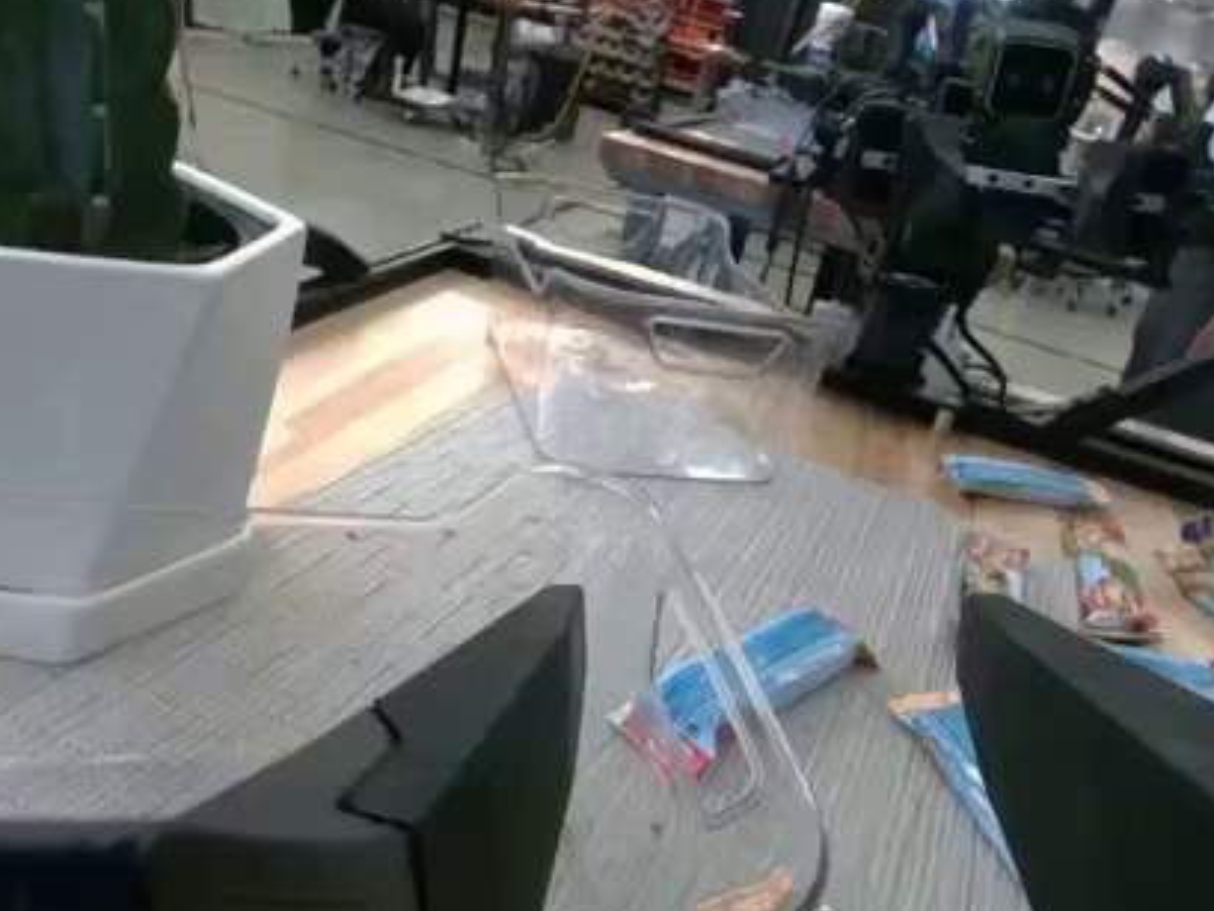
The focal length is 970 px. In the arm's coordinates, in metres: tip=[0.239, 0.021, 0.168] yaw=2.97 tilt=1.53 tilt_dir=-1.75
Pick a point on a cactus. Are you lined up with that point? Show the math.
Cactus: pixel (40, 4)
Spot straight below the gripper: below the picture
Gap right in the picture ≈ -0.209 m
Gap up in the picture ≈ 0.199 m
Picture right, in the arm's axes = (cos(yaw), sin(yaw)) = (cos(2.97), sin(2.97)) = (-0.985, 0.171)
Picture up, in the arm's axes = (-sin(yaw), cos(yaw)) = (-0.171, -0.985)
Move = gap right × picture right + gap up × picture up = -0.209 × (-0.985, 0.171) + 0.199 × (-0.171, -0.985) = (0.172, -0.232) m
Goal = tip + move = (0.239, 0.021) + (0.172, -0.232) = (0.411, -0.211) m
Distance to move = √(0.172² + (-0.232)²) = 0.289 m
Lined up (within 0.02 m)? 0.289 ≥ 0.02, so no
